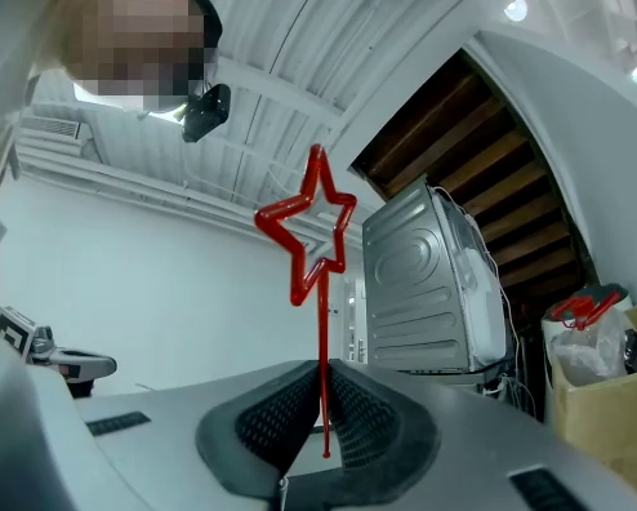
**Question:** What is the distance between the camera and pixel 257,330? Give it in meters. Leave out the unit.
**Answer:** 1.992

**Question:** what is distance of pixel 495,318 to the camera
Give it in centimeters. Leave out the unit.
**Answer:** 53.7

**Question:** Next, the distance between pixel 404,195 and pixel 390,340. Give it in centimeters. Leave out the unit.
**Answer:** 68.9

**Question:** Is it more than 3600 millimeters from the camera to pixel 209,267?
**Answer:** no

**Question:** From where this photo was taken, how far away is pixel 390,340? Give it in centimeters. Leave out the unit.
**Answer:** 75.7

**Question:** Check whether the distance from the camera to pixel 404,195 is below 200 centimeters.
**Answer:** yes

